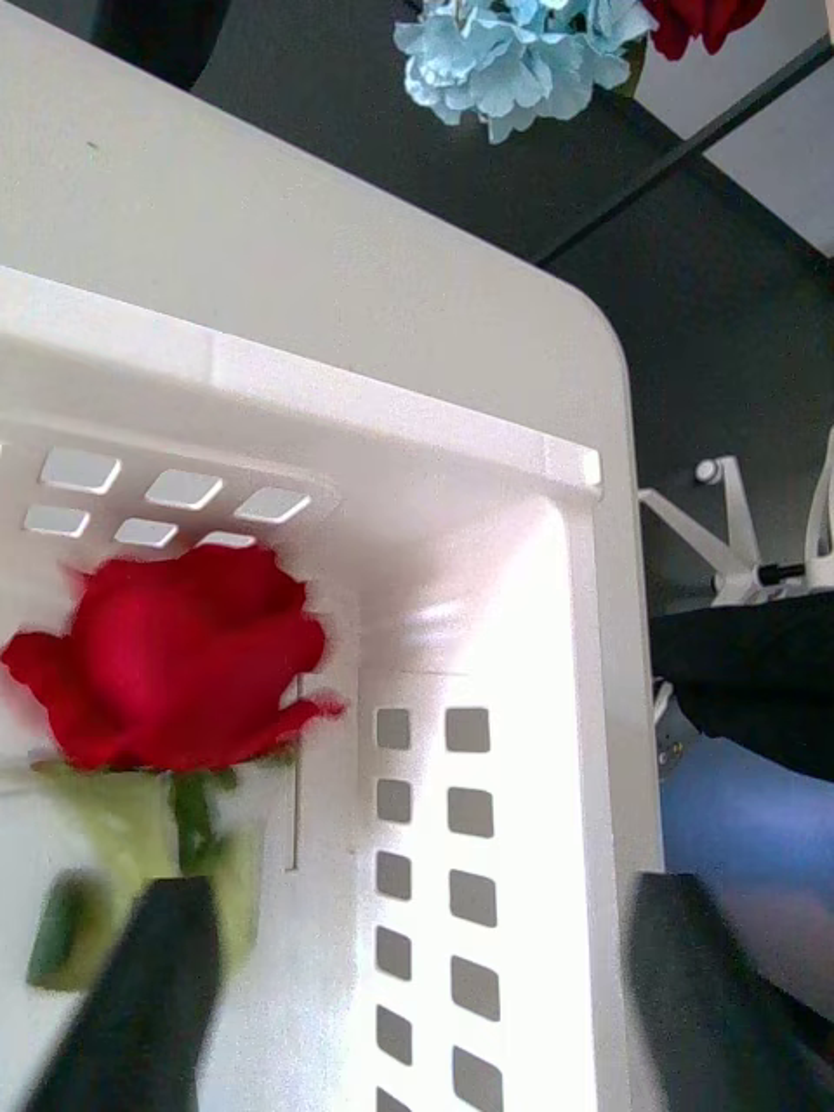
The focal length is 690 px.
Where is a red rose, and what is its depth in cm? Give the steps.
Pixel: (207, 654)
Endpoints: (33, 694), (321, 629)
Apparent size = sqrt((321 - 33)^2 + (694 - 629)^2) = 295 px
True size ≈ 7.9 cm
Depth = focal length * true size / apparent size = 690 * 7.9 / 295 = 18.5 cm
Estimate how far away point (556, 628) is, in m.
0.195
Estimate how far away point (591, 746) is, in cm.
18.9
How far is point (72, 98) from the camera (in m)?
0.258
